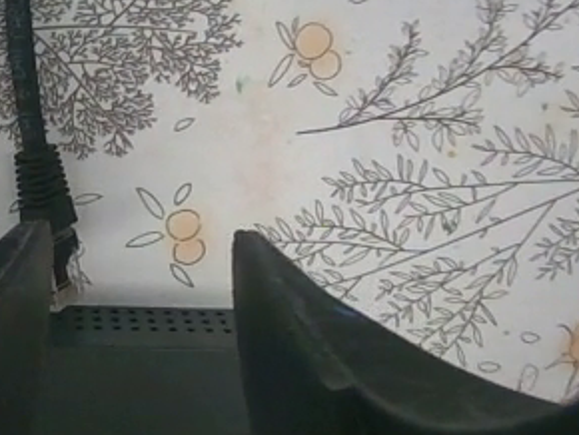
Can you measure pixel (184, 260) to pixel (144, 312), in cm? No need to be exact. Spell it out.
Two centimetres
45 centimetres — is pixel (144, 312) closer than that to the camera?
Yep
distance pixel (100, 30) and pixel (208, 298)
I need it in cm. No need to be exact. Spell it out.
Eight centimetres
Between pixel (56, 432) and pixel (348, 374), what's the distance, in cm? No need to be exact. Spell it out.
Fourteen centimetres
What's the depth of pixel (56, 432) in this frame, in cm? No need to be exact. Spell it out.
Twenty centimetres
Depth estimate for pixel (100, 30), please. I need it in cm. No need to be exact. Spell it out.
Nineteen centimetres
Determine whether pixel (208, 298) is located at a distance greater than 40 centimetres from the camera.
Nope
